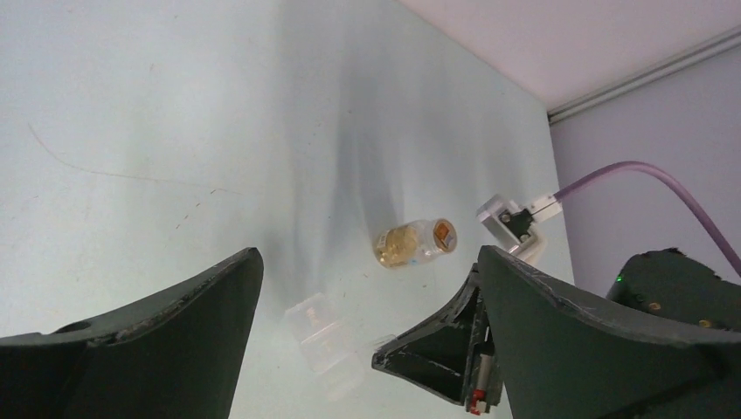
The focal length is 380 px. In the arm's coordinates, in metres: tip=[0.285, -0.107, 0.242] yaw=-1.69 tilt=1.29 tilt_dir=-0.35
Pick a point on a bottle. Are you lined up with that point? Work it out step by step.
Bottle: at (412, 243)
Going straight down, the gripper lands at: (203, 304)
Gap right in the image: about 0.194 m
Gap up in the image: about 0.071 m
Image right, in the arm's axes = (cos(yaw), sin(yaw)) = (cos(-1.69), sin(-1.69)) = (-0.119, -0.993)
Image up, in the arm's axes = (-sin(yaw), cos(yaw)) = (0.993, -0.119)
Move = gap right * image right + gap up * image up = 0.194 * (-0.119, -0.993) + 0.071 * (0.993, -0.119) = (0.047, -0.201) m
New position = tip + move = (0.285, -0.107) + (0.047, -0.201) = (0.332, -0.308) m
Distance to move = sqrt(0.047^2 + (-0.201)^2) = 0.206 m
Lined up (within 0.02 m)? 0.206 >= 0.02, so no
